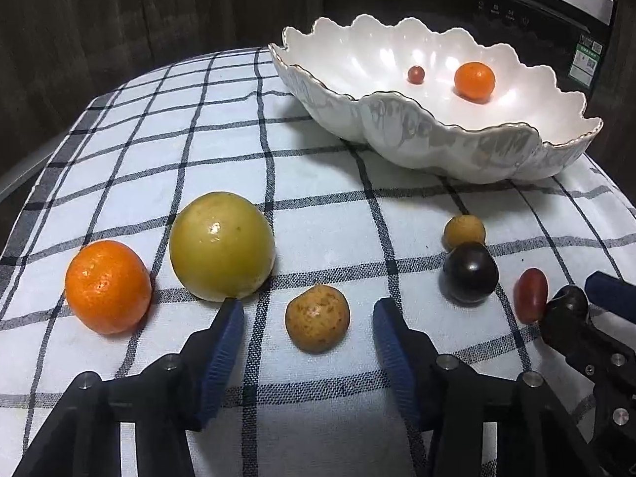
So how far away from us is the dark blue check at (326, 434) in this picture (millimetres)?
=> around 94 mm
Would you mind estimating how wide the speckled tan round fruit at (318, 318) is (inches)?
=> around 1.0 in
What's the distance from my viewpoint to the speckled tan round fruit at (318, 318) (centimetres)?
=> around 10.8 cm
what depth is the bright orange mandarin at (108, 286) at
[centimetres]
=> around 10.6 cm
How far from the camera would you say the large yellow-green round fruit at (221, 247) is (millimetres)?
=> around 114 mm
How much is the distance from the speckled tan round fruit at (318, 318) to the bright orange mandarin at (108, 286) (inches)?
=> around 3.5 in
